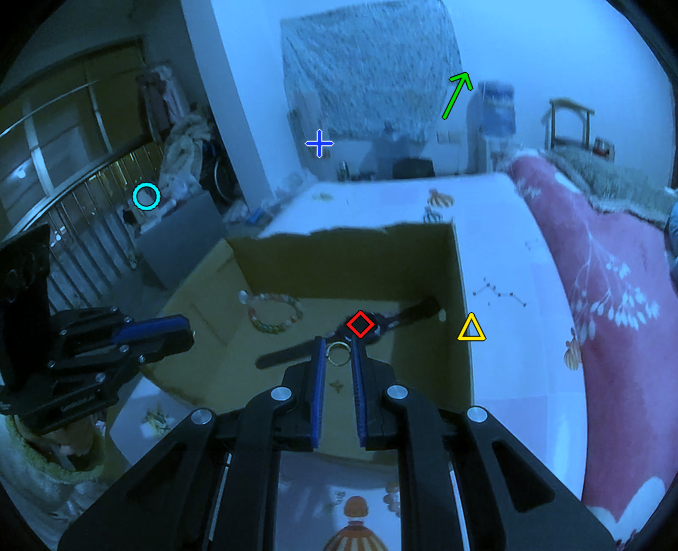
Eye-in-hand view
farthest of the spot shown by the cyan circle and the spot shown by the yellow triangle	spot shown by the cyan circle
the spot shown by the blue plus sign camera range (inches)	69.5
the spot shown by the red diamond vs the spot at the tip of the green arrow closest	spot shown by the red diamond
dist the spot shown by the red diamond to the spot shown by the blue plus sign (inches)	71.9
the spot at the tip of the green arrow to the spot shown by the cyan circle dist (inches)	96.1
